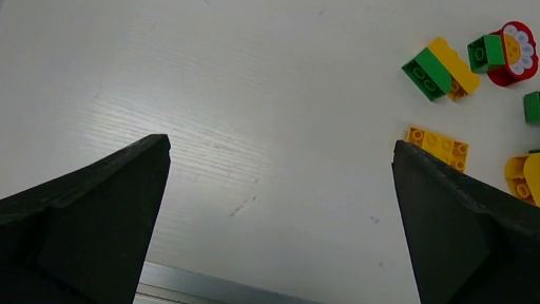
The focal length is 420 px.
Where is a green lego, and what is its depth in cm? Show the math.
Location: (486, 51)
Edges: (483, 36), (488, 71)
Apparent span = √((488 − 483)² + (71 − 36)²) = 35 px
Actual span ≈ 3.6 cm
Distance from the camera = focal length × actual span ÷ apparent span = 420 × 3.6 ÷ 35 = 43.2 cm
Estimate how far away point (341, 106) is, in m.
0.409
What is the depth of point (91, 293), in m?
0.095
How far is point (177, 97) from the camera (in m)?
0.385
